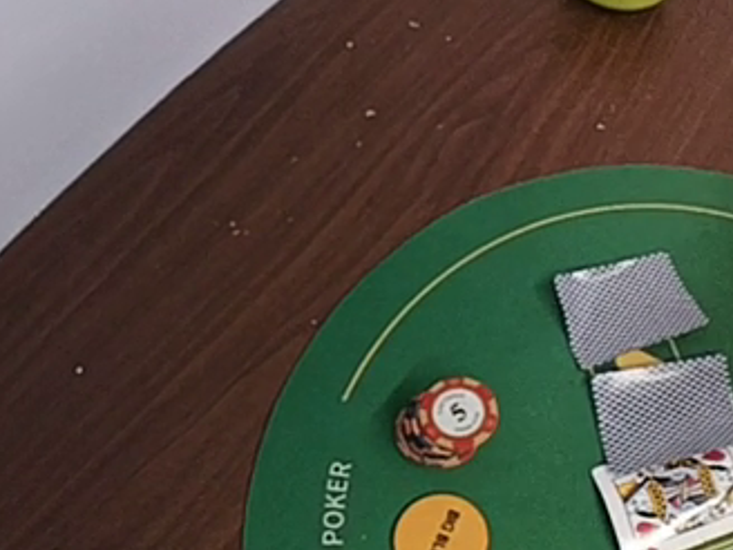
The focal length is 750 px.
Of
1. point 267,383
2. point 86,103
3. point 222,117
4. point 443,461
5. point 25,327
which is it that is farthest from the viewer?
point 222,117

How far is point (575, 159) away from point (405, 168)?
0.121 meters

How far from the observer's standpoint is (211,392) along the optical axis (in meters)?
0.440

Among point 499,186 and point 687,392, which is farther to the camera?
point 499,186

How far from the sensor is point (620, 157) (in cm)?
51.0

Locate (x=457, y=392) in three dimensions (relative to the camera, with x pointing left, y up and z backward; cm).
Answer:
(-4.7, -6.1, -38.7)

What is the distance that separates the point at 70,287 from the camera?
495 mm

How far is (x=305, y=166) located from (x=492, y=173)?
0.133 m

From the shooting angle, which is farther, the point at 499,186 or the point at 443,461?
the point at 499,186

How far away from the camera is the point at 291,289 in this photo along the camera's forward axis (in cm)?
47.6

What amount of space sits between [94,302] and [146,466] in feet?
0.424

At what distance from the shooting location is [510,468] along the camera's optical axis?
0.394 metres

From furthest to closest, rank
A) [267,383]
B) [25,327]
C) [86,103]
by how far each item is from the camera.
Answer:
[86,103] > [25,327] > [267,383]

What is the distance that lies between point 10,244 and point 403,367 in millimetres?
313

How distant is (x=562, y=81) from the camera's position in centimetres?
55.7

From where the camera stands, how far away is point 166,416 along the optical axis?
43.3 cm

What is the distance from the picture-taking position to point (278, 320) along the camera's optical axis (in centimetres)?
46.4

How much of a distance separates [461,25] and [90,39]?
0.993ft

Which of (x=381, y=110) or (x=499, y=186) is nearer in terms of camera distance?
(x=499, y=186)

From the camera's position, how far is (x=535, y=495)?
1.258ft

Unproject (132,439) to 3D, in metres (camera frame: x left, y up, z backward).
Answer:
(0.138, -0.099, -0.426)

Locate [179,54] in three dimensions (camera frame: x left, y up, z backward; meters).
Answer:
(0.153, 0.184, -0.595)

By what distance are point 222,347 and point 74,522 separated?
0.140 m
